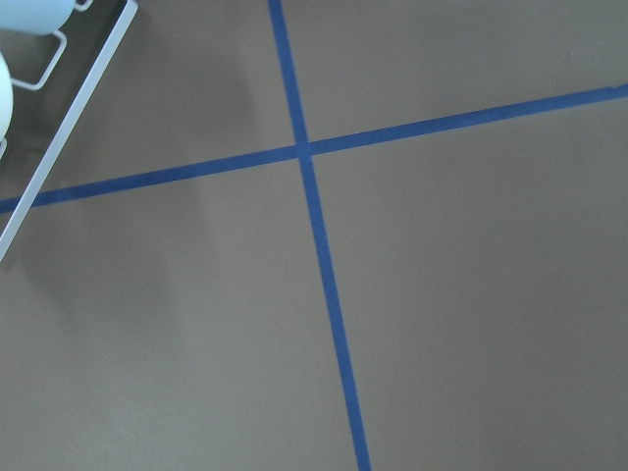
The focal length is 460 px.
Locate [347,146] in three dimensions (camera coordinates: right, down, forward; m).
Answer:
(0.025, -0.068, 0.336)

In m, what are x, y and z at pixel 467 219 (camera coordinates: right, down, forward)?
(0.114, -0.014, 0.340)

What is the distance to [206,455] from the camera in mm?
356

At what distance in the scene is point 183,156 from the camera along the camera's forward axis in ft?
1.109

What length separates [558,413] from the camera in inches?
13.83

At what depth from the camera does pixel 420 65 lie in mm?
331

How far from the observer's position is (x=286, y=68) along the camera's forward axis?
33.3 cm

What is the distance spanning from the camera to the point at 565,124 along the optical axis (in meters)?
0.334

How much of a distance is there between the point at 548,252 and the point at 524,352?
0.078 metres

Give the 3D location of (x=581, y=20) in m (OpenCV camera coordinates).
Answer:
(0.193, -0.157, 0.327)

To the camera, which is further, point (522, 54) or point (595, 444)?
point (595, 444)

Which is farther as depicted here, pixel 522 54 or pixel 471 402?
pixel 471 402

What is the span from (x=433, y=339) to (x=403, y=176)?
125 millimetres

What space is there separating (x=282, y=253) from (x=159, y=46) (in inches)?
6.91

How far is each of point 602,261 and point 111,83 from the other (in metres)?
0.388

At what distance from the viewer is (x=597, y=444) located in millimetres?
353

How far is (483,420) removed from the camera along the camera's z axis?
0.352 m

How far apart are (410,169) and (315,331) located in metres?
0.141

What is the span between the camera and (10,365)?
0.352 m

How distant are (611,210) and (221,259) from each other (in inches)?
11.56
